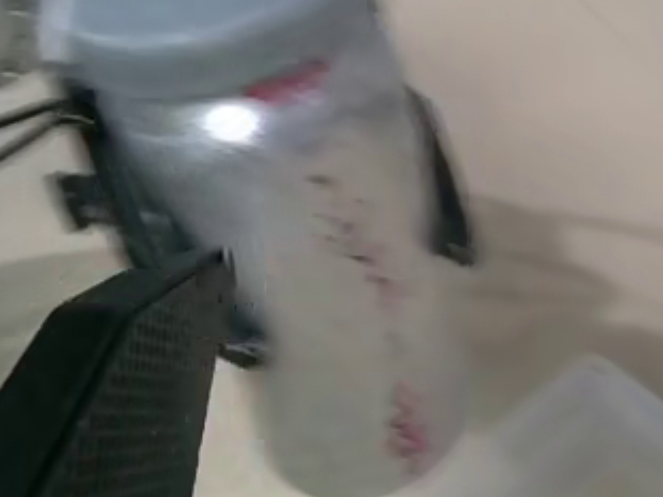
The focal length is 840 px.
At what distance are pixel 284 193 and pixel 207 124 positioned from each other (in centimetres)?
1.5

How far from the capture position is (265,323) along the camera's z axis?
0.142m

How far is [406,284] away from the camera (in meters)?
0.145

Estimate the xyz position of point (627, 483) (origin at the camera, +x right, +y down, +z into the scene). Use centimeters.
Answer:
(9.4, 7.5, 25.8)

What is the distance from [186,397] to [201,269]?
0.015 m

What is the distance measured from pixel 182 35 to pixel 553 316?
232 millimetres

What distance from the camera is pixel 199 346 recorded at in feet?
0.311

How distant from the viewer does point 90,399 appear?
0.229ft

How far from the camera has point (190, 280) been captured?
0.307ft

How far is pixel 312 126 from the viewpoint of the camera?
0.123 m

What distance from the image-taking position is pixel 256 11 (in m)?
0.116

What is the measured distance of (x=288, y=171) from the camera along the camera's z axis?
12.5 cm

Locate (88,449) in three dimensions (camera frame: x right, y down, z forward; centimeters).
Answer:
(-1.9, 1.5, 6.9)

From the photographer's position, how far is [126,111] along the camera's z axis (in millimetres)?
128

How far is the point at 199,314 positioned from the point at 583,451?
0.679 ft

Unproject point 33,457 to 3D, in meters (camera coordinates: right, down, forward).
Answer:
(-0.021, 0.015, 0.064)
